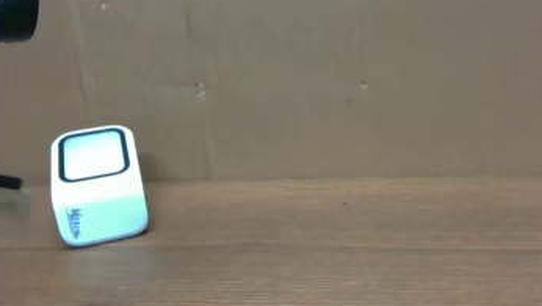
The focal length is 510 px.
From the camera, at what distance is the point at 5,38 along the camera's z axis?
7.60 inches

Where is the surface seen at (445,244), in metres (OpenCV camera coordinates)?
(0.165, 0.086, 0.472)

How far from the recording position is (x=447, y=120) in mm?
591

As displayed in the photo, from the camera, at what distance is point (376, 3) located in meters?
0.559

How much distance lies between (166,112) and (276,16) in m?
0.179

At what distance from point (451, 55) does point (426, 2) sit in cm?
6.4

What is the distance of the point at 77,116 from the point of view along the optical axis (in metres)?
0.660

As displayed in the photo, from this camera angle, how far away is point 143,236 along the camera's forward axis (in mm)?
535

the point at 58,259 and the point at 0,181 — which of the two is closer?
the point at 0,181

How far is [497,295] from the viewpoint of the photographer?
39.6cm

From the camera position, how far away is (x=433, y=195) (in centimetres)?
57.0

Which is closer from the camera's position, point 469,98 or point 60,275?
point 60,275

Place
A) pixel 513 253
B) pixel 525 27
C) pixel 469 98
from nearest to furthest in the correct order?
pixel 513 253
pixel 525 27
pixel 469 98

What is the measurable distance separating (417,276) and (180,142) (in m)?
0.349

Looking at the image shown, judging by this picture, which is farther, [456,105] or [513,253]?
[456,105]

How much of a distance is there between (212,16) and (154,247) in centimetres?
26.6

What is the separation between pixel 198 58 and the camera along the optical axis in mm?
609

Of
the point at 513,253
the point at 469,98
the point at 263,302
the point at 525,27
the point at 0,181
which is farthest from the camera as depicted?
the point at 469,98

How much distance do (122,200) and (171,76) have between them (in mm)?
178

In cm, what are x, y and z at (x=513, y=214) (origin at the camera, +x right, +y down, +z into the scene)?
(25.0, 6.3, 51.7)

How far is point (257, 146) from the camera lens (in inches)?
25.09

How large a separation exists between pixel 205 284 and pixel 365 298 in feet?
0.458

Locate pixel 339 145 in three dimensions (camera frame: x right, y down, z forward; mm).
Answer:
(83, -9, 622)
